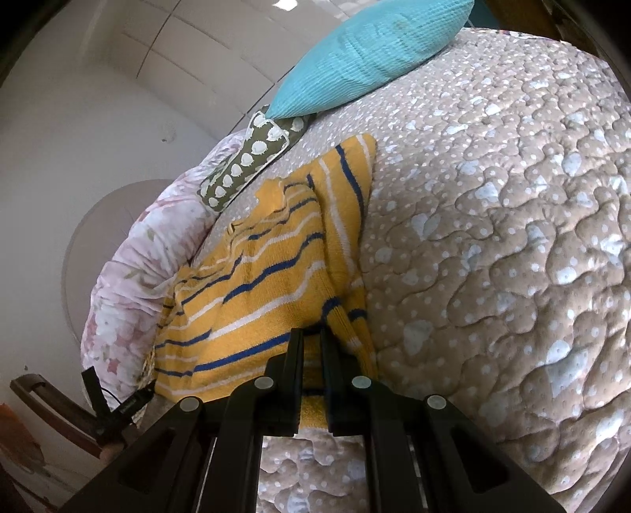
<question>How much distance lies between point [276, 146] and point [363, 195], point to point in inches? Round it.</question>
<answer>15 in</answer>
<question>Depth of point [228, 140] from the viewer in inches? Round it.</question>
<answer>43 in</answer>
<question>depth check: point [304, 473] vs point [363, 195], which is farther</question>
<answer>Point [363, 195]</answer>
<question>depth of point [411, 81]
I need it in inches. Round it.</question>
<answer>9 in</answer>
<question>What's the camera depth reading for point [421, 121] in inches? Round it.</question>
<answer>7 in</answer>
